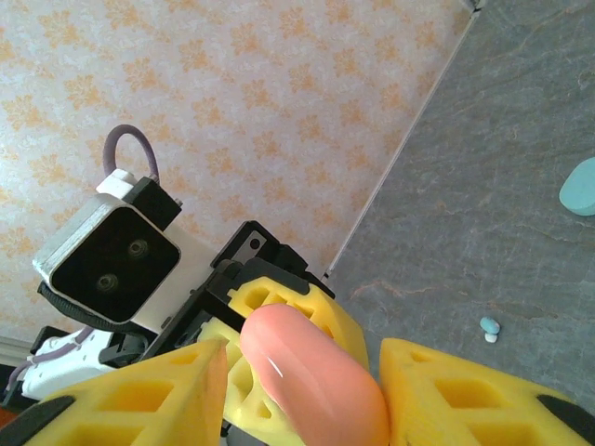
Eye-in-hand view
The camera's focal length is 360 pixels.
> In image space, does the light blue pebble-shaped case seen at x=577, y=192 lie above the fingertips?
Yes.
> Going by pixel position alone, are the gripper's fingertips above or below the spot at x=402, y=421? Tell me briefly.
In the photo, the gripper's fingertips are above the spot at x=402, y=421.
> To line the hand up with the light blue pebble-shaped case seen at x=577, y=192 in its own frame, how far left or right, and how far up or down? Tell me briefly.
Move the gripper 28.1 centimeters right and 6.3 centimeters down.
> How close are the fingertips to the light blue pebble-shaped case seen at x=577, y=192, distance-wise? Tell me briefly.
Roughly 39.6 centimeters.
